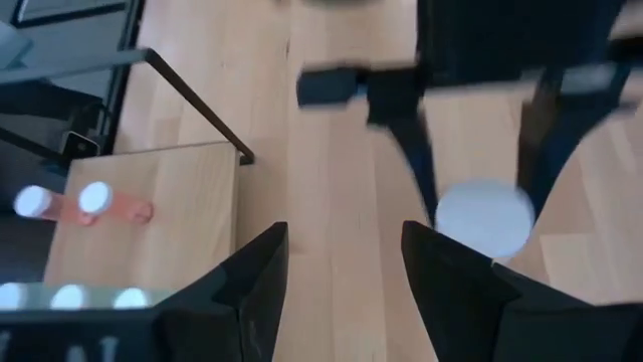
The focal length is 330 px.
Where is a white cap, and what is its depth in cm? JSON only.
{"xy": [32, 202], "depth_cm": 27.7}
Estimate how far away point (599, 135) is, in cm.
30.0
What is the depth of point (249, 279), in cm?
6.5
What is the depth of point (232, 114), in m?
0.394
